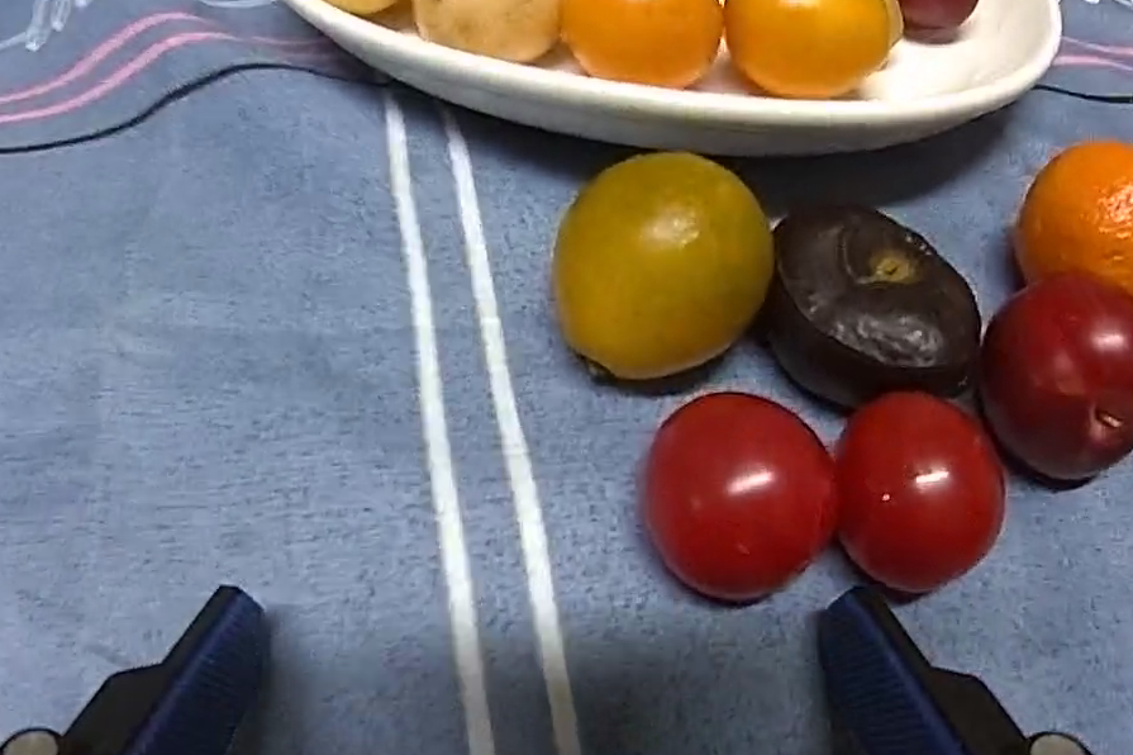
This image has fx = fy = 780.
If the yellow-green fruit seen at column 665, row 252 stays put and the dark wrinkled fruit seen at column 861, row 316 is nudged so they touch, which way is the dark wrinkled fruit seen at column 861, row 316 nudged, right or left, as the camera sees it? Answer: Left
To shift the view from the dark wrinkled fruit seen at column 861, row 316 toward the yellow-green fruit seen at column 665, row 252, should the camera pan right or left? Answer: Left
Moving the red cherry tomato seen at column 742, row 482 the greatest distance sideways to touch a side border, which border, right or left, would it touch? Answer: Left
